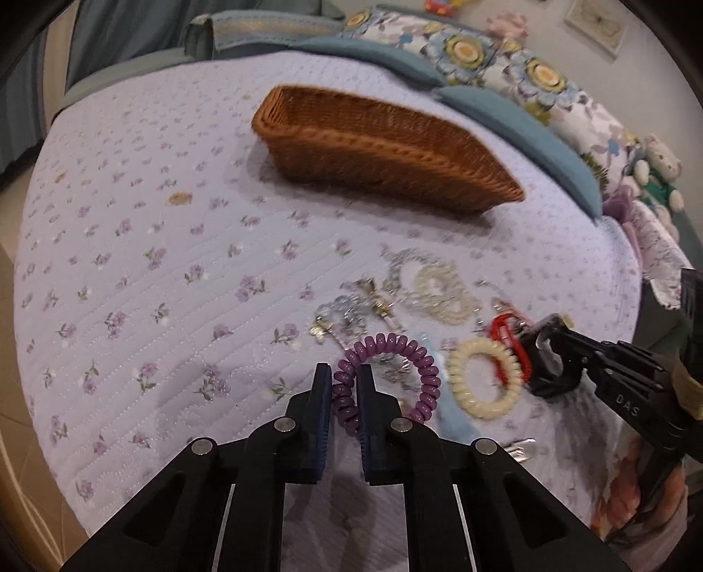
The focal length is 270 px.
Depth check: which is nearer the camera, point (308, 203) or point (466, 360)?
point (466, 360)
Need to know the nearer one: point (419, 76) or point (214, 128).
point (214, 128)
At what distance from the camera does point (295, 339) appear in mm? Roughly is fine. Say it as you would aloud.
one hundred forty-five millimetres
